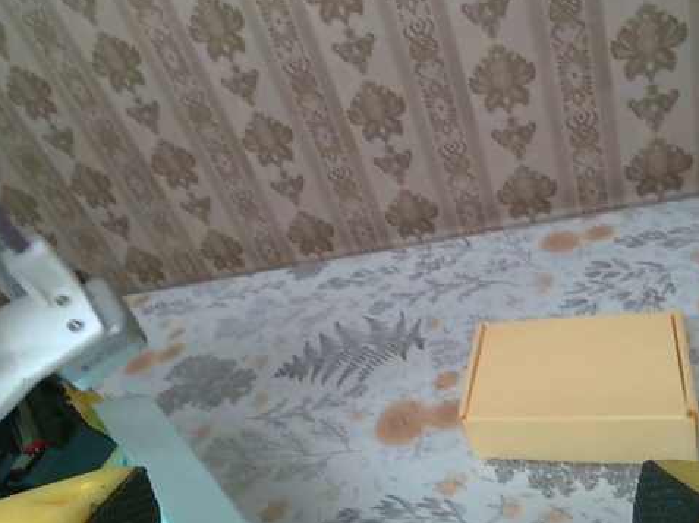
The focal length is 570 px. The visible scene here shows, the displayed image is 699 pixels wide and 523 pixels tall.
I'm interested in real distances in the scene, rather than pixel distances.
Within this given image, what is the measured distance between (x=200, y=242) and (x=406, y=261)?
317 millimetres

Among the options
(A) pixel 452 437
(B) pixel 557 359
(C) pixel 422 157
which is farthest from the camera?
(C) pixel 422 157

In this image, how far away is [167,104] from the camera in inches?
27.88

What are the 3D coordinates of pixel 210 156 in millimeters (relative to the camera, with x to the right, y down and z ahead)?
(-174, -132, 735)

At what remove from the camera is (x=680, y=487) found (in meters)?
0.077

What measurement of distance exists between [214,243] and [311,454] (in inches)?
16.56

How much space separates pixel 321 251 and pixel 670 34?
1.545 ft

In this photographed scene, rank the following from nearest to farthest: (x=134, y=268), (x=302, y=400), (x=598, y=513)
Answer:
(x=598, y=513)
(x=302, y=400)
(x=134, y=268)

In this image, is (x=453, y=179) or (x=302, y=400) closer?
(x=302, y=400)

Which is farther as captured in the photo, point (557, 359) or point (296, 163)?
point (296, 163)

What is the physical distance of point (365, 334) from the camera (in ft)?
1.909

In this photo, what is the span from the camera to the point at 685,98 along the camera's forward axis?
1.810 ft

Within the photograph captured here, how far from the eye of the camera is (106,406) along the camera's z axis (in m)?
0.340

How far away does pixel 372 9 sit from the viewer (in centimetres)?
58.3

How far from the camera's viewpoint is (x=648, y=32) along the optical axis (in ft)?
1.732

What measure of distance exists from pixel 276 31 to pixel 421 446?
451 mm

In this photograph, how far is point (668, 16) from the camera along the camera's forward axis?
20.32 inches

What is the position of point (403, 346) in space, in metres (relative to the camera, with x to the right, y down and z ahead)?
(0.052, 0.081, 0.545)

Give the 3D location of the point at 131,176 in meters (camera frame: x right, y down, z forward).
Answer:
(-0.290, -0.113, 0.785)

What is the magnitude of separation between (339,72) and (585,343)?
1.291 ft

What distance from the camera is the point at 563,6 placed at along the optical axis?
21.07 inches

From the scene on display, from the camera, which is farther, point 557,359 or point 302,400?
point 302,400

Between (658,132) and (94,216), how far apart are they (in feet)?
2.431
